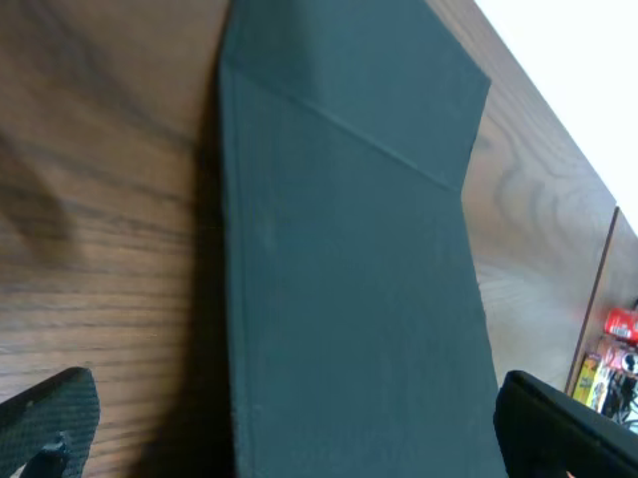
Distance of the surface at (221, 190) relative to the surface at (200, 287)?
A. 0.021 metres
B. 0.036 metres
B
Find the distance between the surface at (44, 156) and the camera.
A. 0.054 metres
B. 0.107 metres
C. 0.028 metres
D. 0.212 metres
B
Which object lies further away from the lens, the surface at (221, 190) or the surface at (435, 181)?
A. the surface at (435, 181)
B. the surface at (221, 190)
A
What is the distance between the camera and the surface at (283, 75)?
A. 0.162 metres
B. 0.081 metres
A
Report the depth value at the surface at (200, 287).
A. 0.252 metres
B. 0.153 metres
B
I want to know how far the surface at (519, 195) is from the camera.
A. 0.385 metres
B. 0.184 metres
A
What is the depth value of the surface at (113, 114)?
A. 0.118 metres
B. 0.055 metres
A
